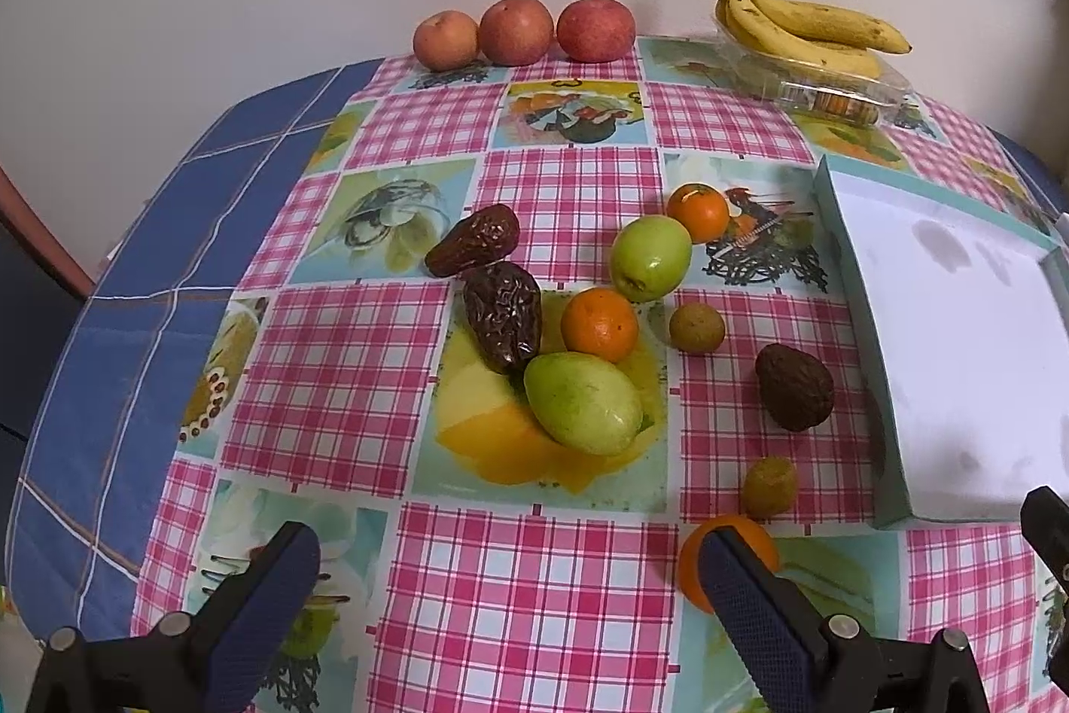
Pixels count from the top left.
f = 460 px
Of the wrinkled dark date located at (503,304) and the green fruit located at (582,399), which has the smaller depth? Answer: green fruit
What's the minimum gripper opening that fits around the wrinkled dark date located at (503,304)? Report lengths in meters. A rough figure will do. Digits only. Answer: 0.03
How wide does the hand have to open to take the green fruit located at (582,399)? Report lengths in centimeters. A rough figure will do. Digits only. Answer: 4
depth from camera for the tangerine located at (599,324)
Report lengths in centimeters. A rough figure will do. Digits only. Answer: 19
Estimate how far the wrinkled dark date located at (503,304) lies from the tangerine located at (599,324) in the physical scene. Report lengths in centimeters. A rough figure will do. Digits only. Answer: 5
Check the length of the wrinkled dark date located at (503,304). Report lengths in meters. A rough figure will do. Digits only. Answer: 0.05
